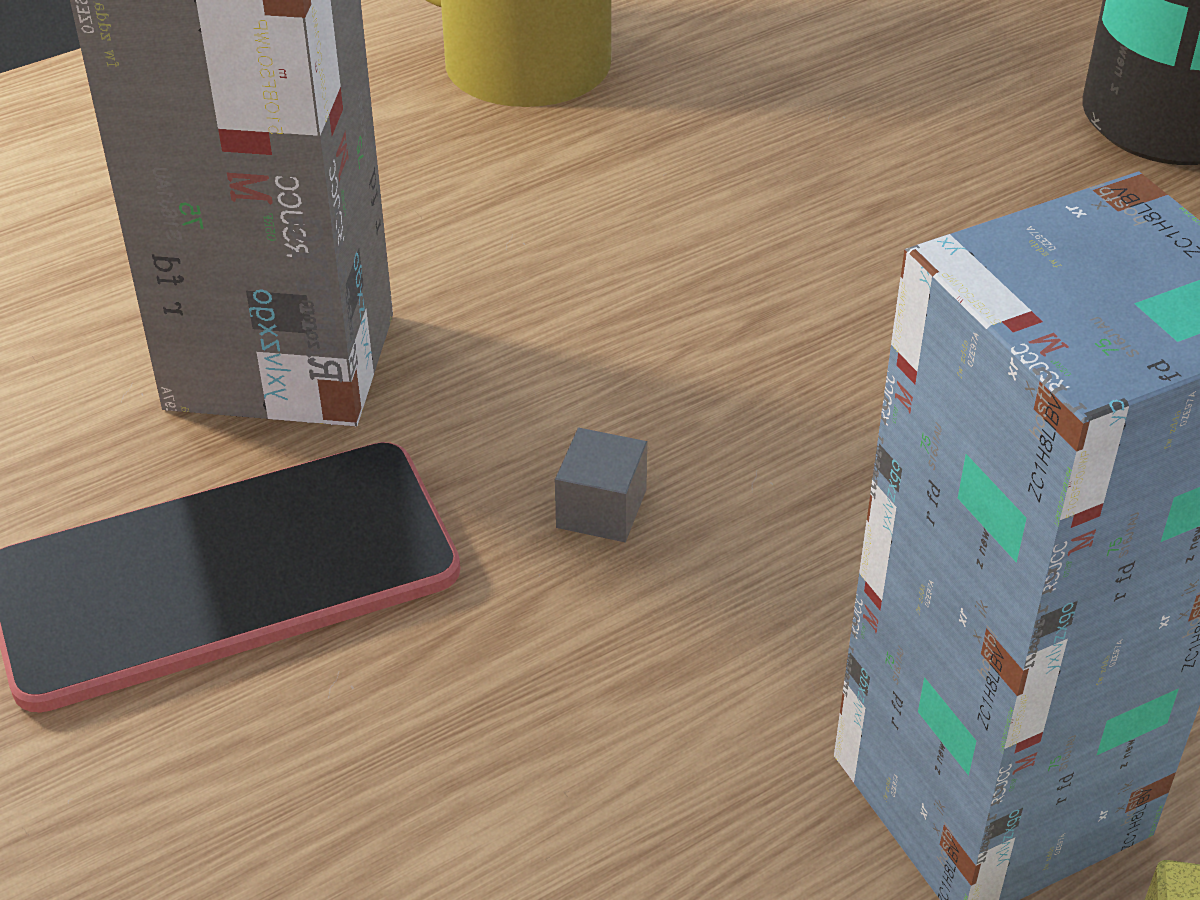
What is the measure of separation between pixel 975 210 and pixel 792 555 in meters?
0.221

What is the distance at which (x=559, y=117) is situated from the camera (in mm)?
837

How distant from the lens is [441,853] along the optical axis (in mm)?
553

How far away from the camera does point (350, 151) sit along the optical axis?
0.641 metres

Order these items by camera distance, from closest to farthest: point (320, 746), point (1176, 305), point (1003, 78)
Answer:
point (1176, 305) < point (320, 746) < point (1003, 78)

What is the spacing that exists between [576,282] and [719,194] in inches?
3.38

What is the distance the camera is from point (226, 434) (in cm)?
68.6

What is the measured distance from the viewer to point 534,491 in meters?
0.664

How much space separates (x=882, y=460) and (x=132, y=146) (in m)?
0.281

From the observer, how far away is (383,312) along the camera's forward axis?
716mm

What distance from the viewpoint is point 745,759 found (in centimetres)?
57.7

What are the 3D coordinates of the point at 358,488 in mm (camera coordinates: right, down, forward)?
(-85, 14, 653)

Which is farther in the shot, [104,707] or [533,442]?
[533,442]

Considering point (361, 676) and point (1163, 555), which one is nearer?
point (1163, 555)

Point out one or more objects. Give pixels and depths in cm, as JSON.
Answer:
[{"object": "box", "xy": [1033, 544], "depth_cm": 43.0}]

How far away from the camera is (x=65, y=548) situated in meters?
0.632

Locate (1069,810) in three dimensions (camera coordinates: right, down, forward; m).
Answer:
(0.131, 0.101, 0.517)

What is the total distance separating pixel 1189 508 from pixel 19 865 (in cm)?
35.0
